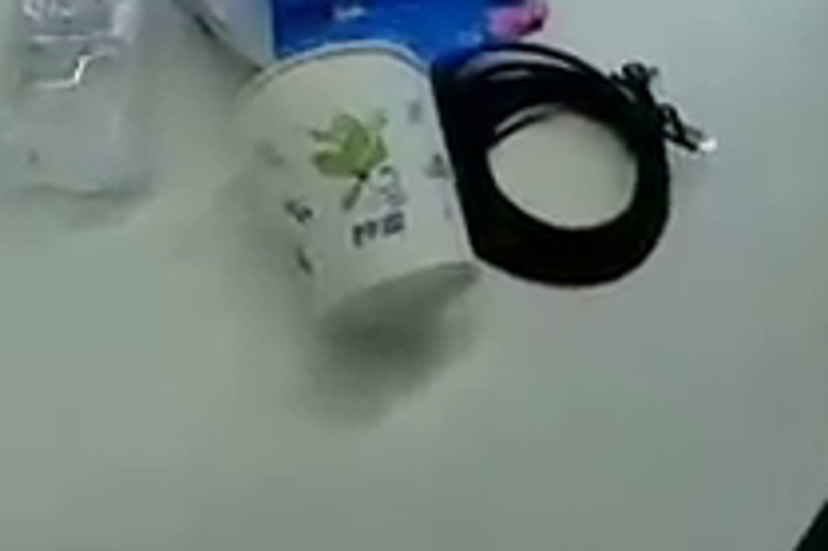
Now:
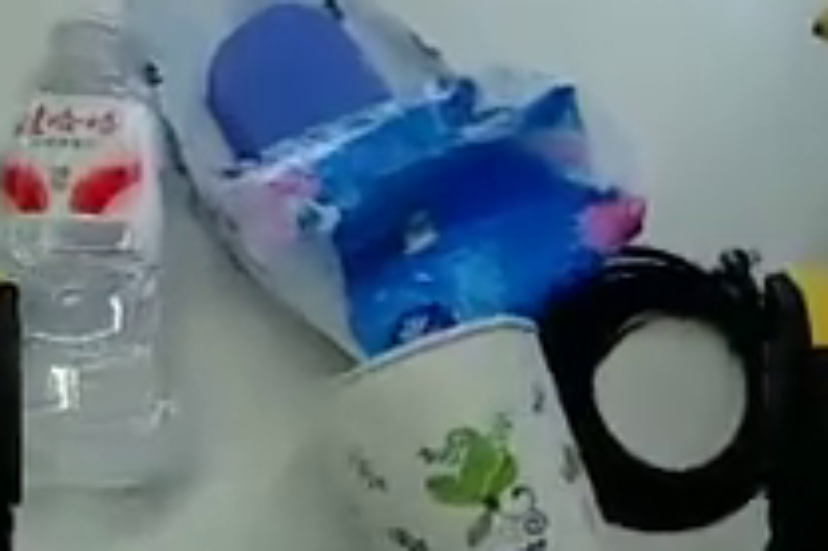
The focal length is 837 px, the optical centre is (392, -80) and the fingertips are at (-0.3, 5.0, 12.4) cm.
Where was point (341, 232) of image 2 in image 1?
out of view
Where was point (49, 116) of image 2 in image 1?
out of view
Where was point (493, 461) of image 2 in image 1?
[368, 145]
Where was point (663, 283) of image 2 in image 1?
[564, 82]
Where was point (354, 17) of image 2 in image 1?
out of view
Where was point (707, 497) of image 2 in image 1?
[593, 257]
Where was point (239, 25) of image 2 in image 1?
out of view
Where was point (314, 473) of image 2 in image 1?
[244, 191]
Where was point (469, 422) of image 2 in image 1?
[351, 112]
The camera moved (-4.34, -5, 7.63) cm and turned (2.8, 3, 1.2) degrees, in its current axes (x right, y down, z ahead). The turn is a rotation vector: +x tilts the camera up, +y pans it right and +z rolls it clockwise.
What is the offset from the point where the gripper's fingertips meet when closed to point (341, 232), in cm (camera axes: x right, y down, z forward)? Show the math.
In image 1: out of view, so can't triangulate
Depth by eye ~ 22.5 cm
Right of the camera ~ -1.4 cm
Down from the camera ~ 8.8 cm
From the fingertips = (right, down, depth) - fingertips = (-1.4, 8.8, 22.5) - (-0.3, 5.0, 12.4) = (-1.1, 3.8, 10.1) cm
Between the fingers? no
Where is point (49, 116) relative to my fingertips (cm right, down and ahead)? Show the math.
In image 1: out of view, so can't triangulate
Depth by eye ~ 23.6 cm
Right of the camera ~ -10.5 cm
Down from the camera ~ 6.0 cm
From the fingertips = (right, down, depth) - fingertips = (-10.5, 6.0, 23.6) - (-0.3, 5.0, 12.4) = (-10.2, 1.0, 11.2) cm
Between the fingers? no
